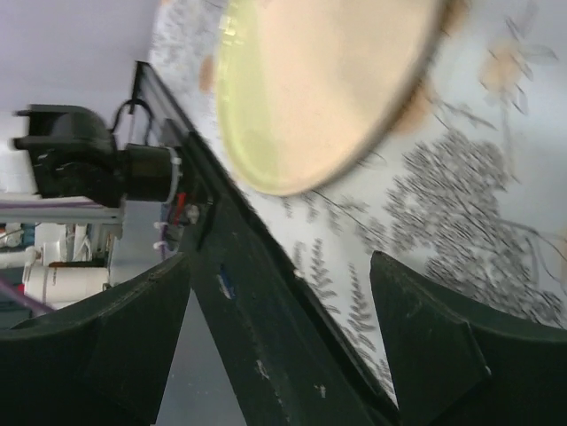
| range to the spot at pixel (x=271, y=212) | 250 mm |
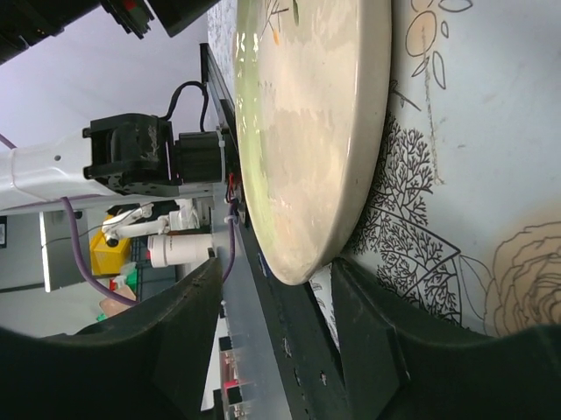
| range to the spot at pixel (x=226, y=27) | 382 mm |
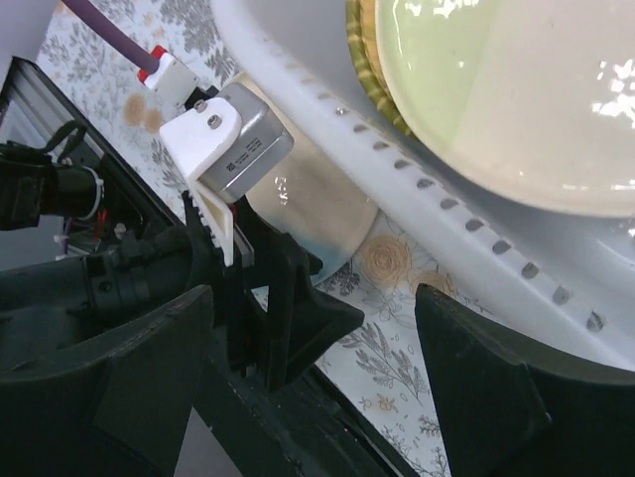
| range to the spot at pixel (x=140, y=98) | 456 mm |
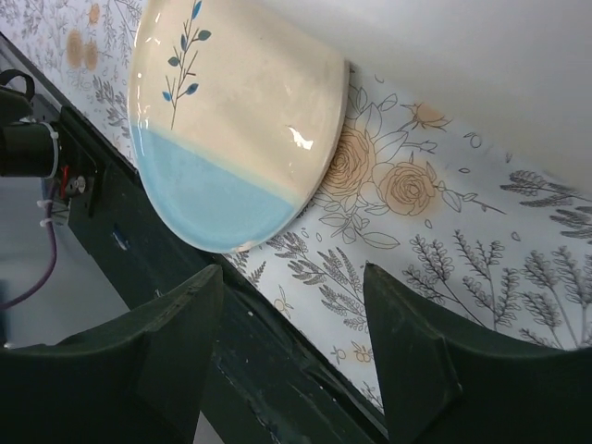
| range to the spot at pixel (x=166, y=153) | 291 mm |
